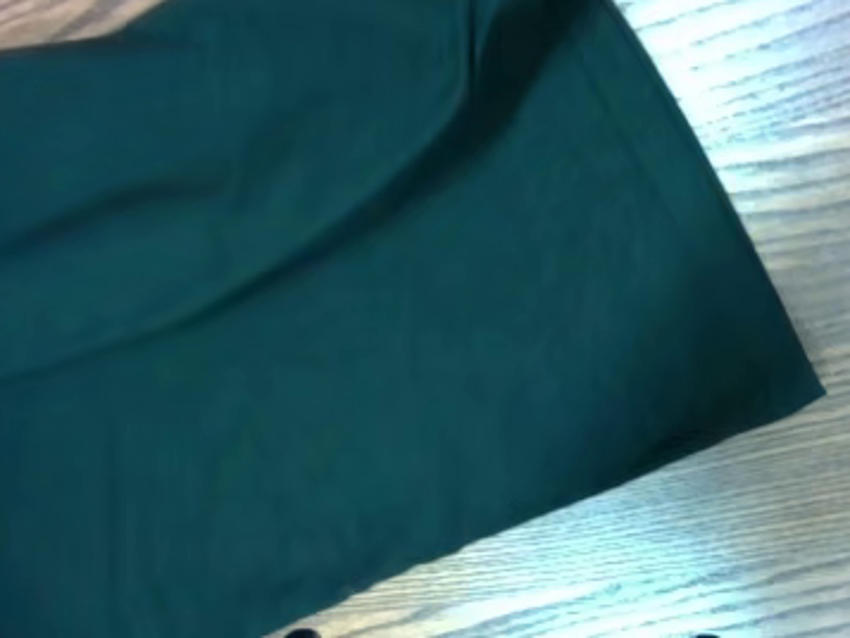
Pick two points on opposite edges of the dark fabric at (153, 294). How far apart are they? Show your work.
Actual span: about 26.6 cm
Edge pixels: (23, 53), (322, 606)
Span in pixels = sqrt((322 - 23)^2 + (606 - 53)^2) = 629 px
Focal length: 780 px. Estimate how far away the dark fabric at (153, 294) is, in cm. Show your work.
Depth = focal length * actual span / span in pixels = 780 * 26.6 / 629 = 33.0 cm
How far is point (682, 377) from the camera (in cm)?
29.8
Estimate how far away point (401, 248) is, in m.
0.309
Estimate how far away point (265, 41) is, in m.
0.291
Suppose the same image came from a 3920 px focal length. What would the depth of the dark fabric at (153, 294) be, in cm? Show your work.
Depth = focal length * actual span / span in pixels = 3920 * 26.6 / 629 = 165.8 cm
